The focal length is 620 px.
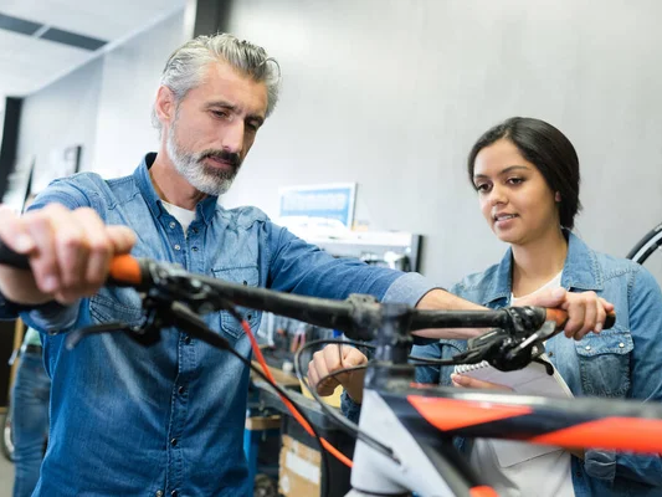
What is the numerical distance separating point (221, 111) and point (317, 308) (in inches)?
27.2

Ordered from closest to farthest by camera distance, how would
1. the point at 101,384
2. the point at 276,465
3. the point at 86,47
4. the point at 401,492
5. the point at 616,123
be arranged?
the point at 401,492 < the point at 101,384 < the point at 616,123 < the point at 276,465 < the point at 86,47

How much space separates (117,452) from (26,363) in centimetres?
214

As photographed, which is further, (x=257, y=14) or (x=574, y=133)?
(x=257, y=14)

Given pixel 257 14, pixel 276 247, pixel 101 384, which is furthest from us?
pixel 257 14

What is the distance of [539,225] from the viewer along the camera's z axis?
1.53 metres

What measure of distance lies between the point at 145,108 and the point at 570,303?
19.1 ft

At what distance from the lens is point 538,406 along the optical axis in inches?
23.1

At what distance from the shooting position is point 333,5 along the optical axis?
13.3 ft

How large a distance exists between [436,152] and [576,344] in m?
1.86

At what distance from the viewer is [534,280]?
153 centimetres

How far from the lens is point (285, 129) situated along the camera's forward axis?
14.4 feet

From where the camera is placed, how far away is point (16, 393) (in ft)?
9.38

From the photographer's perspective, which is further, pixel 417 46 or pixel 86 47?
pixel 86 47

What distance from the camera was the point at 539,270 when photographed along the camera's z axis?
5.02 ft

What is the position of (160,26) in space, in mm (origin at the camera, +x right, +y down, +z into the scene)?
(-1655, -2157, 6079)

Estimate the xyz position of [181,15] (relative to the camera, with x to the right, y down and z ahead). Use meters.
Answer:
(-1.38, -2.15, 5.77)

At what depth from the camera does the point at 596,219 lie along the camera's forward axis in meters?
2.34

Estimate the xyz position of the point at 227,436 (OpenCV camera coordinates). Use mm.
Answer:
(-188, 343, 1137)

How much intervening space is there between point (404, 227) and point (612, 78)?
1.27 metres

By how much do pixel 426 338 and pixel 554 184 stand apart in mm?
730

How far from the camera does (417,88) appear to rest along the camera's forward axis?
326 centimetres

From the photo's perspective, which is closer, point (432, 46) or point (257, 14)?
point (432, 46)
